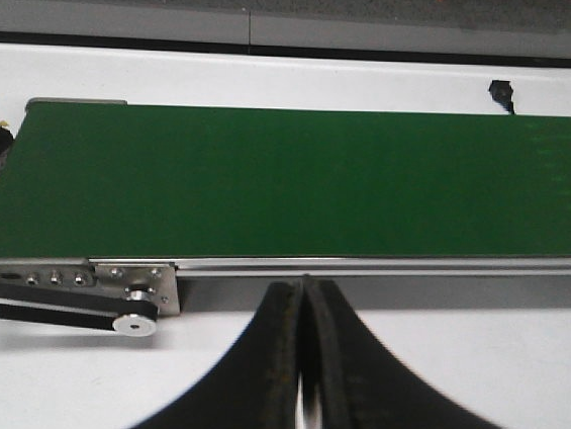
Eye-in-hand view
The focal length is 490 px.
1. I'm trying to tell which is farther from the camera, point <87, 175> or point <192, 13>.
Point <192, 13> is deeper.
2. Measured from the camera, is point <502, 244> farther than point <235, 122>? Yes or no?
No
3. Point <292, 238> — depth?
Roughly 0.335 m.
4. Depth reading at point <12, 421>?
I'd say 0.319 m.
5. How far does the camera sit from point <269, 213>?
0.347 m or so.
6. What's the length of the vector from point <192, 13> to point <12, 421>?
Close to 0.416 m.
